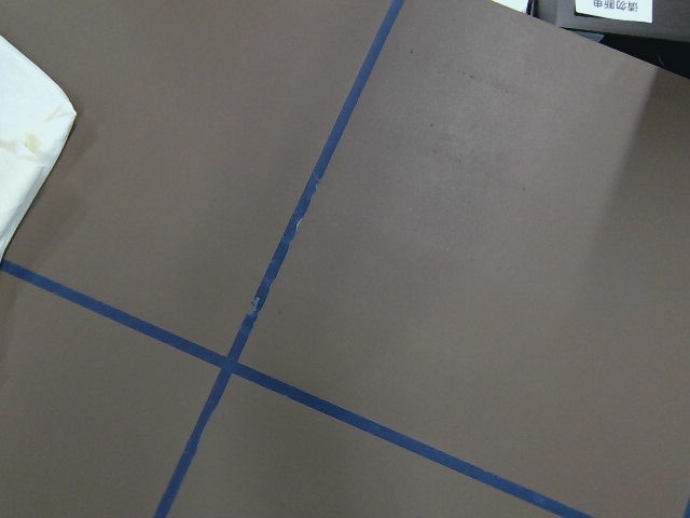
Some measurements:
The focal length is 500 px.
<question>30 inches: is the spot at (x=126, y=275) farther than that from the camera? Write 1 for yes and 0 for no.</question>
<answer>0</answer>
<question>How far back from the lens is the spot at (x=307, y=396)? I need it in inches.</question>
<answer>Approximately 16.5 inches.</answer>
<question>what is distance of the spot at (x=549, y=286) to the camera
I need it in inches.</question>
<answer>Approximately 17.1 inches.</answer>
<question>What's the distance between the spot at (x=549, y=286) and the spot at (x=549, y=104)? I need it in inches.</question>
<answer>Approximately 6.6 inches.</answer>
